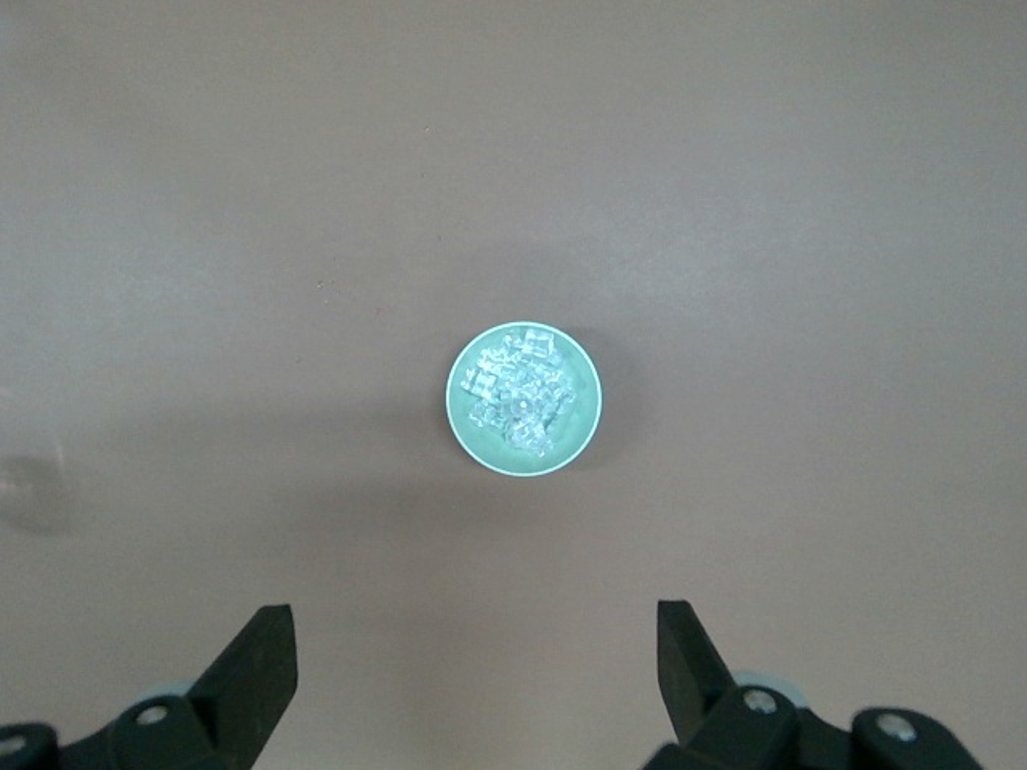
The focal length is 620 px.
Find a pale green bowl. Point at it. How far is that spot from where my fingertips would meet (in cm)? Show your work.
Where the fingertips would meet: pixel (476, 613), depth ~ 16.4 cm
Pale green bowl: pixel (572, 432), depth ~ 55.7 cm
Forward = object depth - fingertip depth = 55.7 - 16.4 = 39.3 cm
Right of the fingertips ~ 6.0 cm
Down from the fingertips ~ -2.0 cm
Distance = sqrt(forward**2 + right**2 + down**2) = sqrt(39.3**2 + 6.0**2 + (-2.0)**2) = 39.8 cm
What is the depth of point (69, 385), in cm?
62.3
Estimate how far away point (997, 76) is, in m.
0.53
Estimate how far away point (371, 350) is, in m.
0.59
